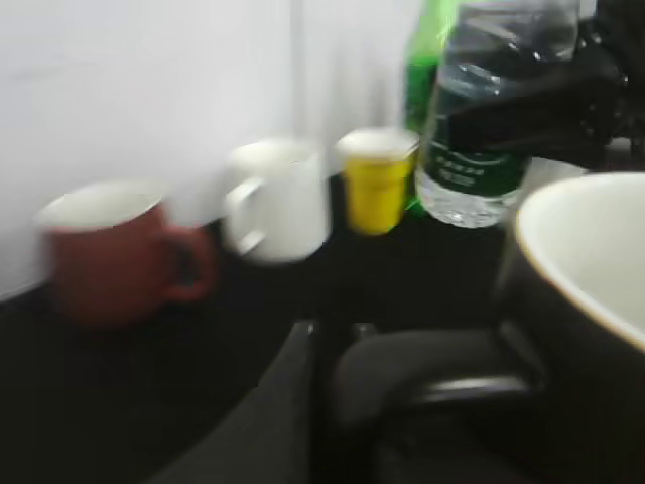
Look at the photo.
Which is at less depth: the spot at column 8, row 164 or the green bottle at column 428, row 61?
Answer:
The spot at column 8, row 164.
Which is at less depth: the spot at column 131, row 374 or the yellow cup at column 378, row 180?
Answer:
The spot at column 131, row 374.
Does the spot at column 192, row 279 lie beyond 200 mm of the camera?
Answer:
Yes.
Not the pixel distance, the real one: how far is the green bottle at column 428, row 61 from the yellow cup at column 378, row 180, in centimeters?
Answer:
12.5 cm.
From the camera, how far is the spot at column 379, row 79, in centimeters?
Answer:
67.4 cm.
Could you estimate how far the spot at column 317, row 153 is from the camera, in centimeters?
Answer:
45.3 cm.
